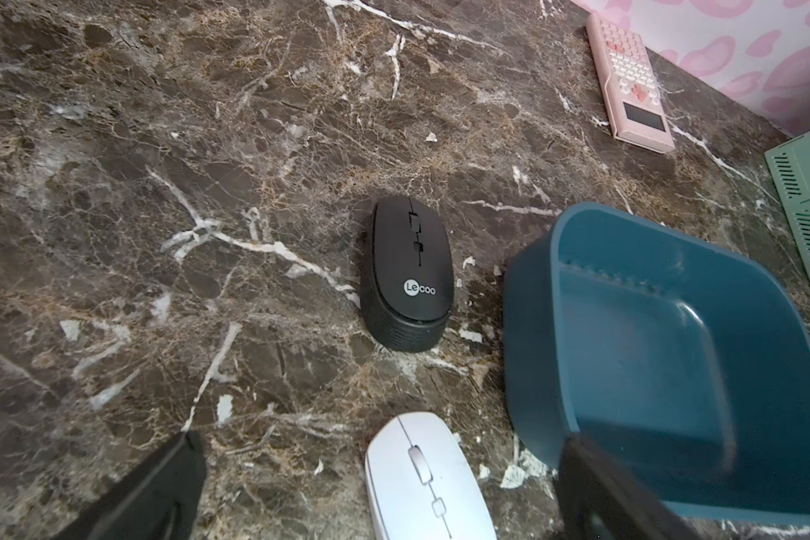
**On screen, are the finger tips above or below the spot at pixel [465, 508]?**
above

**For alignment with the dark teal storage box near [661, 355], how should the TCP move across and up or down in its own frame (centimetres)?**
23.3 cm to the right; 12.9 cm down

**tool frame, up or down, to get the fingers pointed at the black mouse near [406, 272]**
down

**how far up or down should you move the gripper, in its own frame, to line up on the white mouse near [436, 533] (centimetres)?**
11.1 cm down

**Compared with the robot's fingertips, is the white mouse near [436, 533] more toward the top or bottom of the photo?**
bottom

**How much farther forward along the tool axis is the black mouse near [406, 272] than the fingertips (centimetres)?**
12.7 cm

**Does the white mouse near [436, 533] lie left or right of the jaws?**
right

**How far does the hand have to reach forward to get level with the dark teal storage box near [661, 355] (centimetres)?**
17.0 cm

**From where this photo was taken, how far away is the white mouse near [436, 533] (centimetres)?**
18.0 cm

